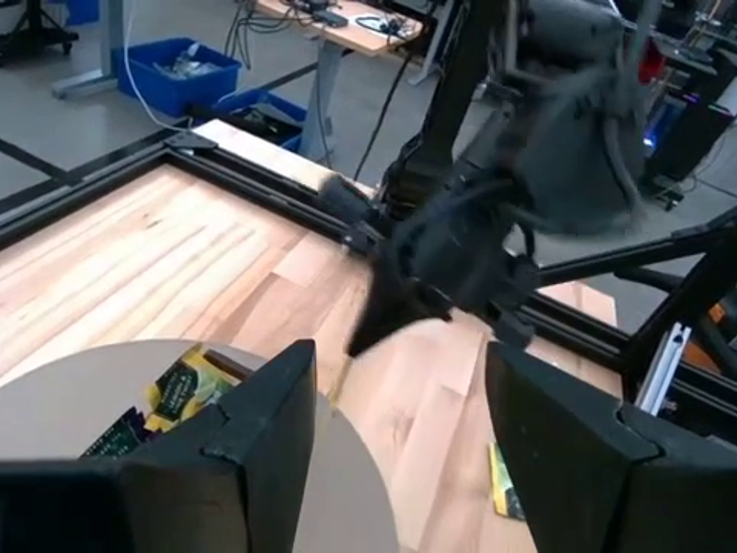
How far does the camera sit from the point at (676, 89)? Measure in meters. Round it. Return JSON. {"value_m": 3.6}
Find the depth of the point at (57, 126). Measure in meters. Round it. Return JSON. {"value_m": 2.3}
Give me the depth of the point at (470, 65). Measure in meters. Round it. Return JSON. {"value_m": 0.5}
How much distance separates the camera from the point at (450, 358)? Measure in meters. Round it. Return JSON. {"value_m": 0.6}
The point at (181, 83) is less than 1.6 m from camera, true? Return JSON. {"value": false}
